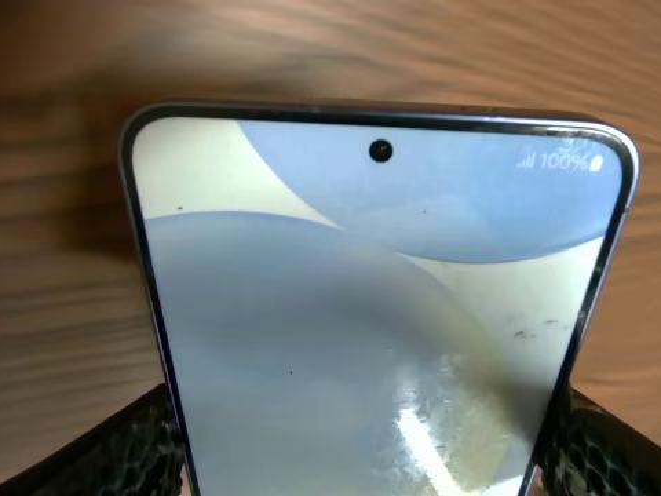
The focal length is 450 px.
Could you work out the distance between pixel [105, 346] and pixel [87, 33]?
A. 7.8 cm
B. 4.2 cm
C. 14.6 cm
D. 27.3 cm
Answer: A.
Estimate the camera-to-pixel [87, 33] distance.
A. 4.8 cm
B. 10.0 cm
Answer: B.
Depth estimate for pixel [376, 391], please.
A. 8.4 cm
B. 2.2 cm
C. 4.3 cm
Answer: A.
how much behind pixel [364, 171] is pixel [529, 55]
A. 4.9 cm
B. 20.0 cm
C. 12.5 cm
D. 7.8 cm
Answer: D.
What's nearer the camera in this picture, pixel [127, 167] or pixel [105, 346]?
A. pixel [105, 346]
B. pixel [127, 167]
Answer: B.
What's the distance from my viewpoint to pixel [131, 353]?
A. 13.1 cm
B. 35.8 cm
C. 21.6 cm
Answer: A.
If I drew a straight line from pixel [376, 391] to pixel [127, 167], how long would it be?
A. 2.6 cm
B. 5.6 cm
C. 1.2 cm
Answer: B.
